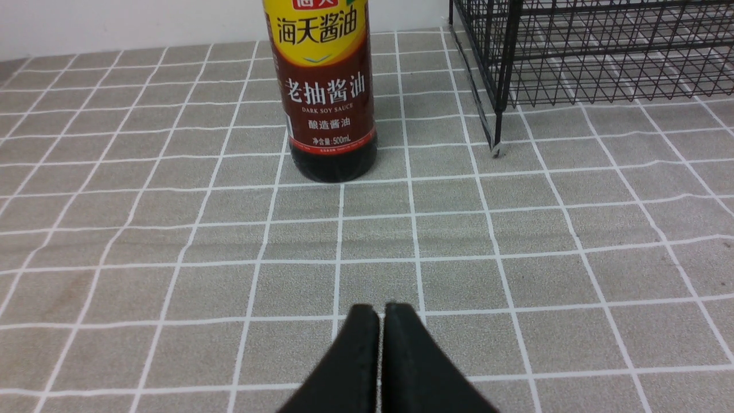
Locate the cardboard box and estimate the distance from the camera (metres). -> not in the image
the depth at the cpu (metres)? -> not in frame
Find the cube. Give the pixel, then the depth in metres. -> no cube visible
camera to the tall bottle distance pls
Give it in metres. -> about 0.319m
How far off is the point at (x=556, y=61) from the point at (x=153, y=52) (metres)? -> about 0.408m
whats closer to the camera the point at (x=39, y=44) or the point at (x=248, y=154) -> the point at (x=248, y=154)
